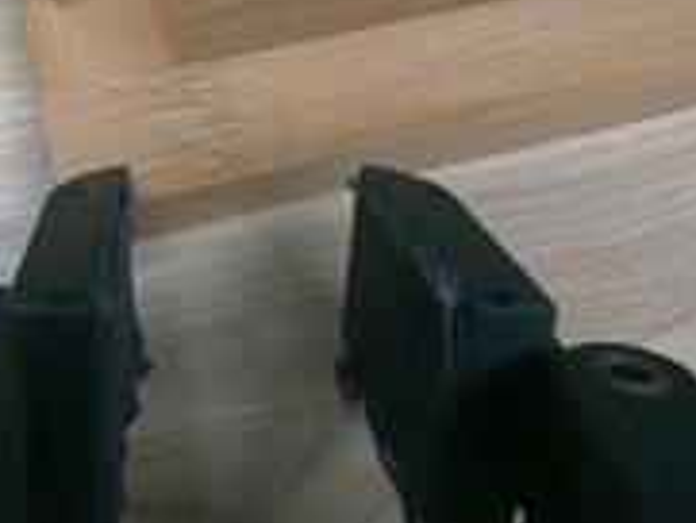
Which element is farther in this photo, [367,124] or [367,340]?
[367,124]

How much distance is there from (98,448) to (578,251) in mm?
77

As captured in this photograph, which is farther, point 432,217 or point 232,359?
point 232,359

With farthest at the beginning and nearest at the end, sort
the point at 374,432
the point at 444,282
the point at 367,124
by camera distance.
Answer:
1. the point at 367,124
2. the point at 374,432
3. the point at 444,282

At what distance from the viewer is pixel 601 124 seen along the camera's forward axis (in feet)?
0.440

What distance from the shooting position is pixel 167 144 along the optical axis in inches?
4.38

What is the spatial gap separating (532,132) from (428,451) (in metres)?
0.066

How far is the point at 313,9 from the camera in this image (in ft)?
0.435

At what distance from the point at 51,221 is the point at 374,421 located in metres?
0.042

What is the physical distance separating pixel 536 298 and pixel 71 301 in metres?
0.039

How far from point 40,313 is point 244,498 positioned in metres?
0.044

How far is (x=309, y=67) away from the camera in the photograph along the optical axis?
0.121 metres

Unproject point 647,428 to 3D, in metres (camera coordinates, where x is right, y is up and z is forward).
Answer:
(0.021, -0.012, 0.067)

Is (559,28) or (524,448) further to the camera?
(559,28)

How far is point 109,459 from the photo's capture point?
73 millimetres

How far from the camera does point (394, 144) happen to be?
11.9cm

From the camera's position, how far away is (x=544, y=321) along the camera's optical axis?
7.4 cm

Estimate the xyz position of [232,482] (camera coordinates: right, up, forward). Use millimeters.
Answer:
(-14, -27, 102)

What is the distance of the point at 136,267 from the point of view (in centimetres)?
11.2

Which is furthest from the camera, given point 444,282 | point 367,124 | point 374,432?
point 367,124

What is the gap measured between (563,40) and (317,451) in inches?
2.77

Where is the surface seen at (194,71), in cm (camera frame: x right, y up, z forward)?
(-2.2, 2.7, 11.7)

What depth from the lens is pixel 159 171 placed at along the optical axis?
10.9cm
